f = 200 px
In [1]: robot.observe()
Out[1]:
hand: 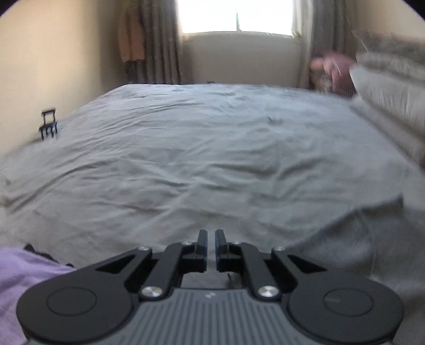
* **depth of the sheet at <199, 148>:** 15 in.
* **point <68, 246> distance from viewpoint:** 7 in.
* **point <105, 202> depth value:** 10 in.
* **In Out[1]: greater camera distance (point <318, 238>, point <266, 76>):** Point <266, 76>.
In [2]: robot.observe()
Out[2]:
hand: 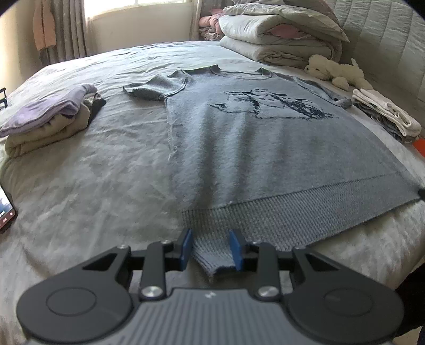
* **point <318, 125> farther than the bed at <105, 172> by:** 4 in.
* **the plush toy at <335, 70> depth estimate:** 23 in.
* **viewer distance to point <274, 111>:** 14 in.
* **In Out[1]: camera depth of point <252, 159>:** 15 in.
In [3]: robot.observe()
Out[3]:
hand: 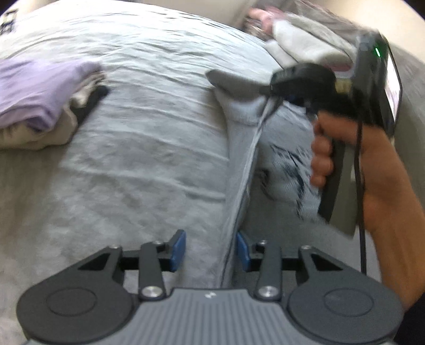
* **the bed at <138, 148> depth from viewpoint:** 8 in.
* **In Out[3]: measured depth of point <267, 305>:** 2 in.
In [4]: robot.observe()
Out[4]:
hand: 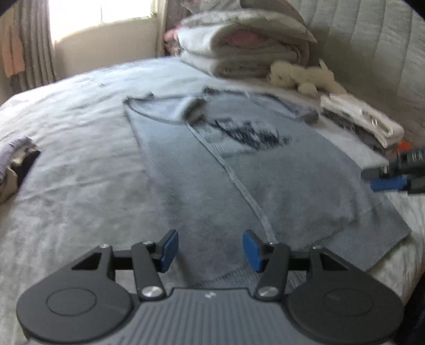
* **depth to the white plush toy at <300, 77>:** 24 in.
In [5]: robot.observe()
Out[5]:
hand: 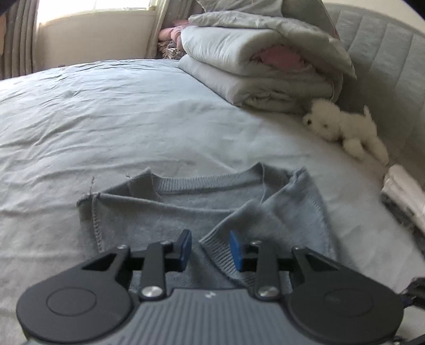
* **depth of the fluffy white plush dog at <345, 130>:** 17 in.
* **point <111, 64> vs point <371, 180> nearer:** Point <371, 180>.
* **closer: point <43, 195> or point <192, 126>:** Point <43, 195>.
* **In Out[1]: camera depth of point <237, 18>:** 63 in.
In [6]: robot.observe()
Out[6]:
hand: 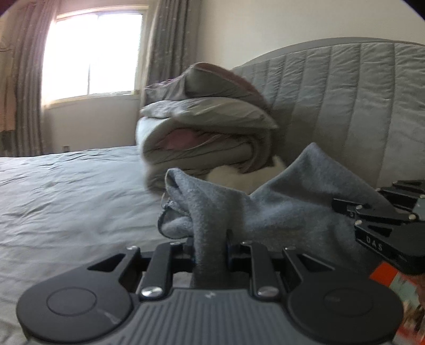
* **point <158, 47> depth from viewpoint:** 75 in.
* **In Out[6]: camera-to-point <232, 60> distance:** 55 in.
